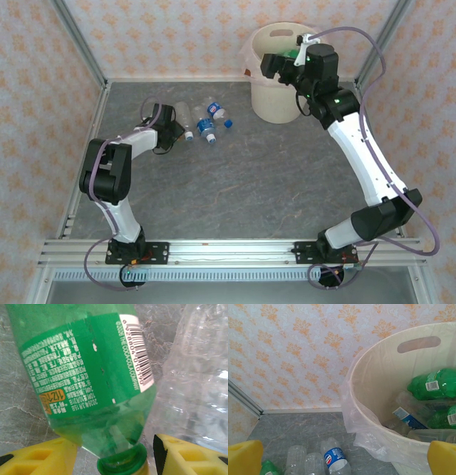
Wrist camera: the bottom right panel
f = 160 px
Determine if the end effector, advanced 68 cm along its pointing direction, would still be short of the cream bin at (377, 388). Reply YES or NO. NO
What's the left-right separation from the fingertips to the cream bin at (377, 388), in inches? 3.0 in to the right
